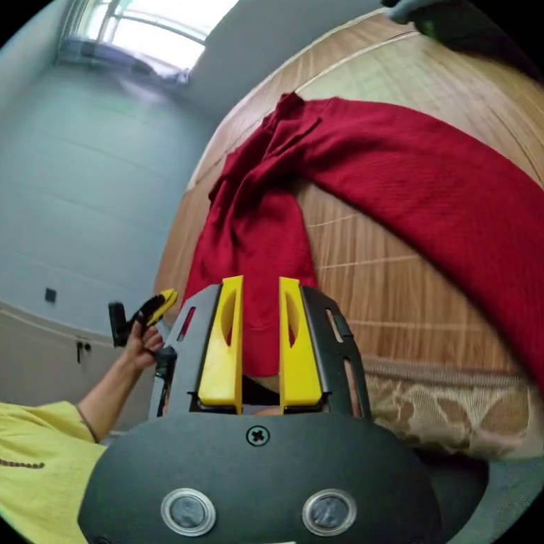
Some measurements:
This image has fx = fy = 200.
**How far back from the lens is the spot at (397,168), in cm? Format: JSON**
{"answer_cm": 19.6}

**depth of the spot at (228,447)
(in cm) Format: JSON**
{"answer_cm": 3.8}

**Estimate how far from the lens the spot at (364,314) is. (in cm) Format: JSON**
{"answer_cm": 18.9}

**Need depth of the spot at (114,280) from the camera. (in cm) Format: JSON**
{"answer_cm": 128.7}

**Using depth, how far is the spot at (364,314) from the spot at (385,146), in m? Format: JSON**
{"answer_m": 0.221}

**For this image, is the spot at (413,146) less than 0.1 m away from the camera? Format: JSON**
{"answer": false}

